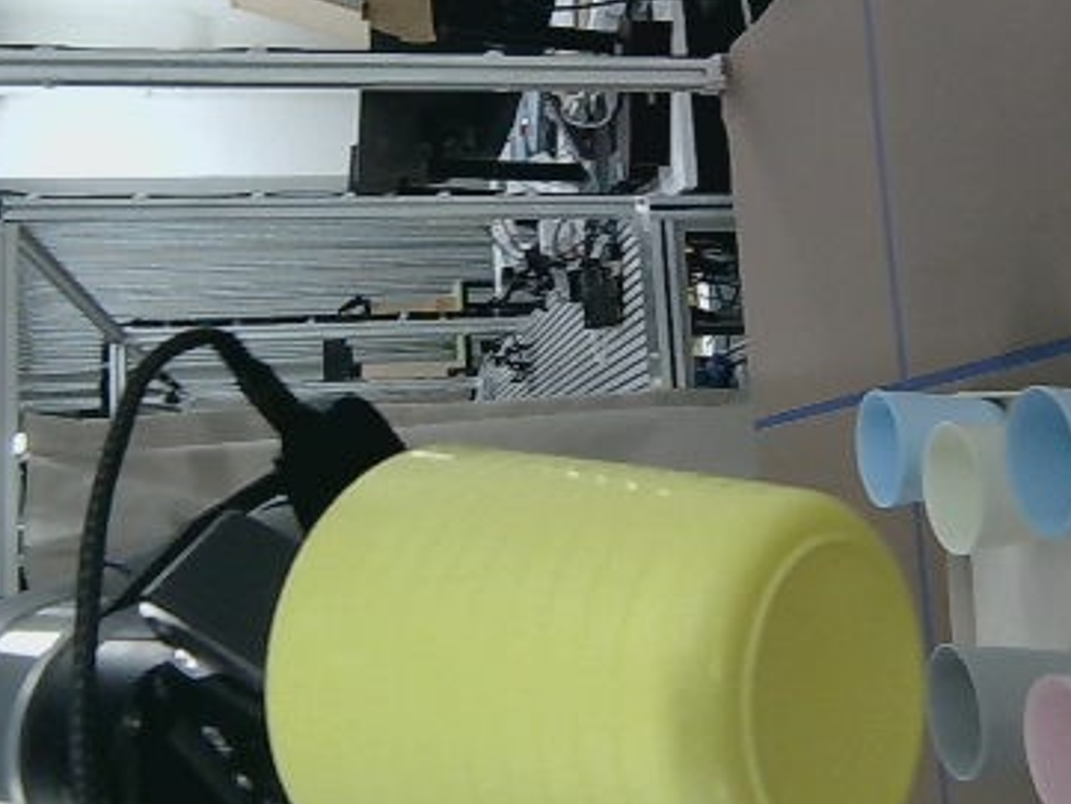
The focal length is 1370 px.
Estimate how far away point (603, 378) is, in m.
2.35
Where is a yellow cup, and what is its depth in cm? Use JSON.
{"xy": [562, 677], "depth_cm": 19.1}
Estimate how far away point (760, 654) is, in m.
0.18
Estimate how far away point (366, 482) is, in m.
0.24
